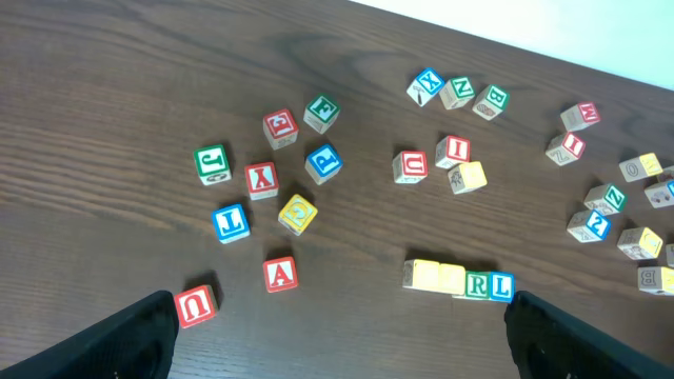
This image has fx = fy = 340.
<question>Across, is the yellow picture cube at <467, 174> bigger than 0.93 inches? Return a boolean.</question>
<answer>True</answer>
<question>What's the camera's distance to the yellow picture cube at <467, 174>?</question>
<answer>16 inches</answer>
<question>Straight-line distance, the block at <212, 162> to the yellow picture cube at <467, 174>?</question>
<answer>11 inches</answer>
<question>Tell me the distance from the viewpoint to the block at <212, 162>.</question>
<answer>14 inches</answer>
